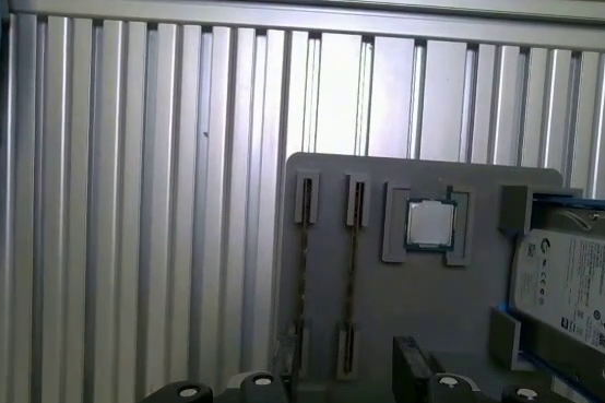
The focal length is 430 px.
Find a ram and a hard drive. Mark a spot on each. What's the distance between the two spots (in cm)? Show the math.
Ram: pixel (350, 276), depth ≈ 31.7 cm
Hard drive: pixel (577, 287), depth ≈ 24.4 cm
Gap across the image ≈ 12.4 cm
Depth gap = 31.7 - 24.4 = 7.3 cm
Distance = sqrt(gap across the image^2 + depth gap^2) = sqrt(12.4^2 + 7.3^2) = 14.4 cm
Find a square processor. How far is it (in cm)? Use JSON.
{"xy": [431, 224], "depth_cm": 30.7}
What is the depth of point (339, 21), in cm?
31.4
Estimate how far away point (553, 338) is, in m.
0.263
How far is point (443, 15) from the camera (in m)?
0.316
